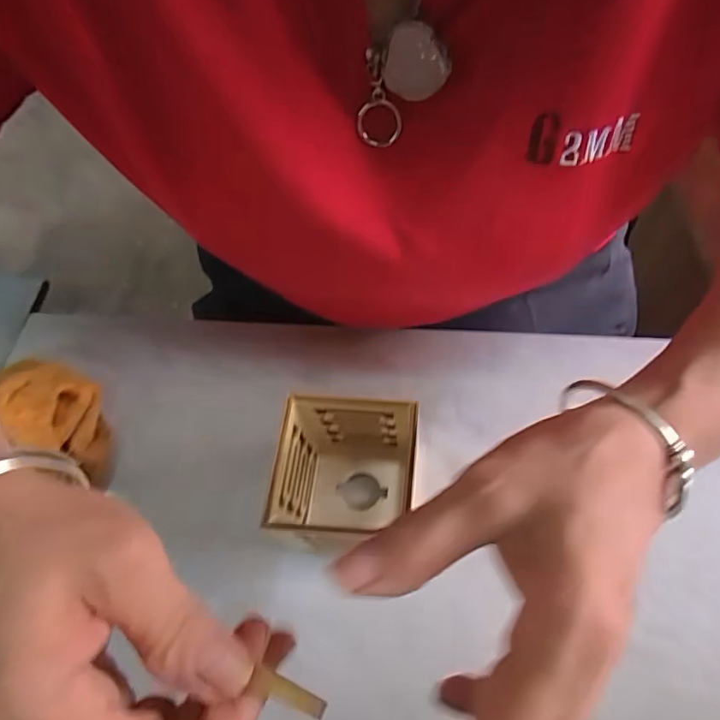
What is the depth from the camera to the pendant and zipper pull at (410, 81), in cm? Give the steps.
Edge pixels: (439, 40), (357, 135)
Actual size across the line of sight ≈ 5.3 cm
Apparent size = √((439 − 357)² + (135 − 40)²) = 125 px
Focal length ≈ 490 px
Depth = focal length × actual size / apparent size = 490 × 5.3 / 125 = 20.8 cm
